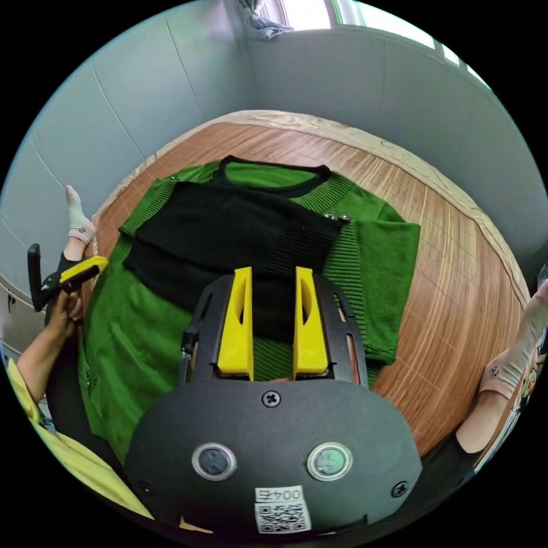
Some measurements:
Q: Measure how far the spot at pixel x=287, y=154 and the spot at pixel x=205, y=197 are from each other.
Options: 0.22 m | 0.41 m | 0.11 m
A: 0.22 m
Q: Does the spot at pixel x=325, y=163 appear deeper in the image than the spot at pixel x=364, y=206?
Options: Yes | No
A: Yes
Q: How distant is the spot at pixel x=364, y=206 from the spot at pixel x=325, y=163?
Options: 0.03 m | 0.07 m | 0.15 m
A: 0.15 m
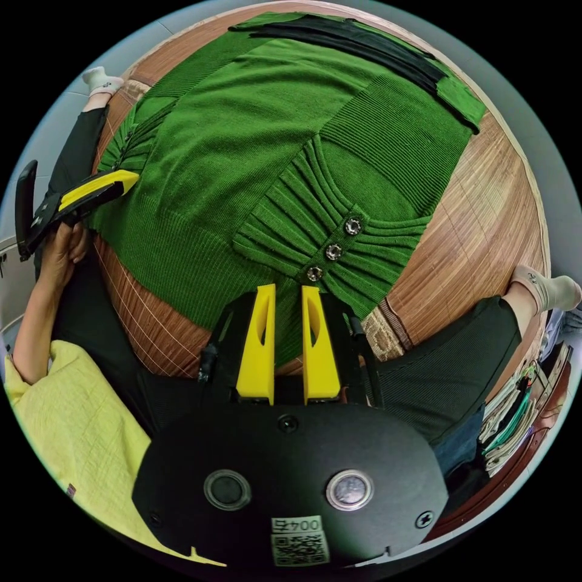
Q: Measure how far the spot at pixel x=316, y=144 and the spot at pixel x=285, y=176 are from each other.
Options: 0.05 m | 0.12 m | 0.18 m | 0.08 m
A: 0.05 m
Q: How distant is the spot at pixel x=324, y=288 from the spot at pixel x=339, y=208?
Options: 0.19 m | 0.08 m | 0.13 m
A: 0.08 m
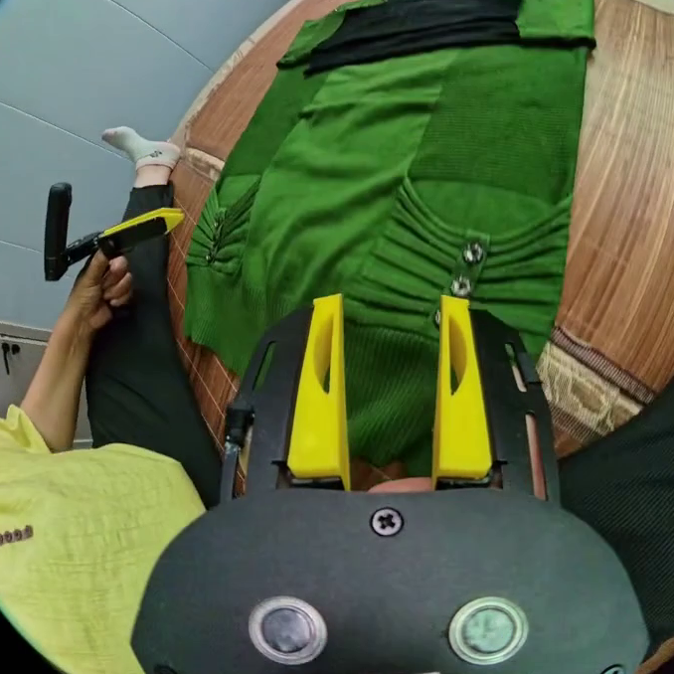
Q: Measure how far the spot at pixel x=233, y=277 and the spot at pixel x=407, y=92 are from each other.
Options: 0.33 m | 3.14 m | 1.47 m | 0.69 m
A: 0.33 m
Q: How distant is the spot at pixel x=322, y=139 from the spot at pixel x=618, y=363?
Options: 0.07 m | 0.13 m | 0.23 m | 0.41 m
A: 0.41 m
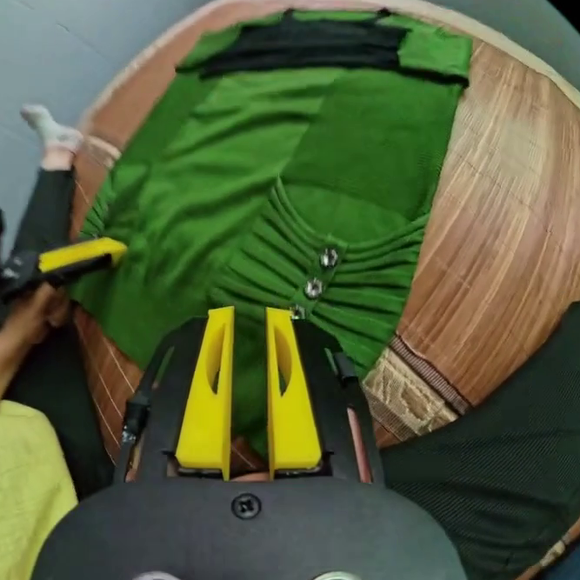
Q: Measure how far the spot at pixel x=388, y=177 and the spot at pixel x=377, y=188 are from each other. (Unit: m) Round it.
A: 0.02 m
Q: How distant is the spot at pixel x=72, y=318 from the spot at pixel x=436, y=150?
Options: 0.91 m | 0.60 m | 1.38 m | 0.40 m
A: 0.60 m
